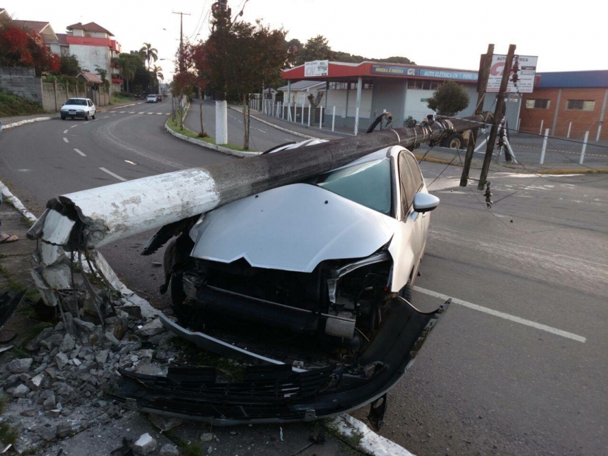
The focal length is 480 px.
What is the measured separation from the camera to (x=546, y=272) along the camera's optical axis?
6707 mm

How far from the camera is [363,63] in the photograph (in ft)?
104

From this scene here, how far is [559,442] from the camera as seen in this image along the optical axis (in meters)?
3.24

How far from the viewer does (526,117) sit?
126ft

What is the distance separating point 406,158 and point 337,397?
3358mm

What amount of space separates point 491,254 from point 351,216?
4404mm

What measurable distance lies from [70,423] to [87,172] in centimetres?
1078

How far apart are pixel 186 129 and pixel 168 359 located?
25.6m

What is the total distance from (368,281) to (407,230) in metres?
0.81

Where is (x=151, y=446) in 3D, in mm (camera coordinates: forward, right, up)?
(2877, -916, -1310)

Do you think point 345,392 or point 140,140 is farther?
point 140,140

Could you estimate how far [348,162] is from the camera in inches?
219

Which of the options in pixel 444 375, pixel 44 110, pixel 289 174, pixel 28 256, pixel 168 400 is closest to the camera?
pixel 168 400

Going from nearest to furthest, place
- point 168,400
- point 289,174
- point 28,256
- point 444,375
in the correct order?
point 168,400
point 444,375
point 289,174
point 28,256

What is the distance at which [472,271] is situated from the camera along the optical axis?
660 centimetres

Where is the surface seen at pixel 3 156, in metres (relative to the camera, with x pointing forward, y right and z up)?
(14.86, -9.29, 2.21)

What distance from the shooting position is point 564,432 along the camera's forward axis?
3.34 m

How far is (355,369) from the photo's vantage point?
3279mm

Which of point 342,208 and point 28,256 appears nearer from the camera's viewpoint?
point 342,208

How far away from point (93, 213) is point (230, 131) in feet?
87.8

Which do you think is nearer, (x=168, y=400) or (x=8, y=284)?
(x=168, y=400)

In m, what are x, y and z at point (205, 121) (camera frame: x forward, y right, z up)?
(37.62, -7.74, 8.31)

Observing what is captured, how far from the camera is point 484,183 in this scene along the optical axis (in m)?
13.1
